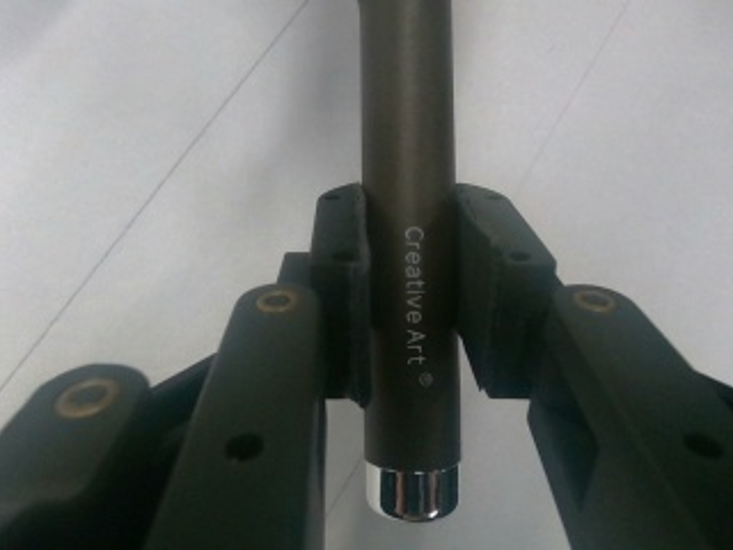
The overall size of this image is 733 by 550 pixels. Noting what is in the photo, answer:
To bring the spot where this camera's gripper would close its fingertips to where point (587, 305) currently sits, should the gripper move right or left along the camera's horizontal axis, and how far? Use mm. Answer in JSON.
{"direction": "right", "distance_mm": 28}

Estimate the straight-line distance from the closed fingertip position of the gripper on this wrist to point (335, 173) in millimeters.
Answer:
58

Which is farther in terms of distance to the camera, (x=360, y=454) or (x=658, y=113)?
(x=658, y=113)

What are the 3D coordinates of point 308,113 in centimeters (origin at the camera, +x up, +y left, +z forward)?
(5.1, 1.9, 15.8)

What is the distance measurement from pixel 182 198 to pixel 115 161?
0.074ft

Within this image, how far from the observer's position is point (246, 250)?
149mm

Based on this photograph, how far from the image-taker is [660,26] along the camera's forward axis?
0.587 ft

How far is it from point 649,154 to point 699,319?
58mm

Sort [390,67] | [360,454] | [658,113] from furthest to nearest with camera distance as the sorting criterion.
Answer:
[658,113] → [360,454] → [390,67]

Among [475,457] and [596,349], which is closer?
[596,349]

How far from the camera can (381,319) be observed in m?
0.095

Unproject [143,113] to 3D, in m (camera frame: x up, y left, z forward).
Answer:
(0.049, 0.068, 0.153)

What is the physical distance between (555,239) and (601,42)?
77 mm

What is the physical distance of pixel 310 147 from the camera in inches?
6.15

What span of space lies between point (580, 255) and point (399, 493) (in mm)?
103

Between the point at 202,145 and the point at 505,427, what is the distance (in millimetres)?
125

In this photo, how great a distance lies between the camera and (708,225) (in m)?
0.166

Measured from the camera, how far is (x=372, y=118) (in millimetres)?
95

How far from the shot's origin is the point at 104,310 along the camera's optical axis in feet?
0.463

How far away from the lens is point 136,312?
0.466 ft

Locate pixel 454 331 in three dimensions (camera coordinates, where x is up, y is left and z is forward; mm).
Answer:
(-11, -17, 96)

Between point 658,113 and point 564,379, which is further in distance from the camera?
point 658,113

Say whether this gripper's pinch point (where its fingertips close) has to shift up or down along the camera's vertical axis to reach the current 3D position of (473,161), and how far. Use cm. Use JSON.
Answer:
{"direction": "up", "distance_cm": 3.2}

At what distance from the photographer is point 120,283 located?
143 millimetres

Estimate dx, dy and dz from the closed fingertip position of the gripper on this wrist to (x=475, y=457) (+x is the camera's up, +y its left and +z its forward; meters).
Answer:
(-0.058, -0.025, 0.037)

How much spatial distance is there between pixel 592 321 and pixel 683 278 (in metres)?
0.114

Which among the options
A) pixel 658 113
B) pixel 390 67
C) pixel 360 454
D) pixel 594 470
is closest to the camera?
pixel 594 470
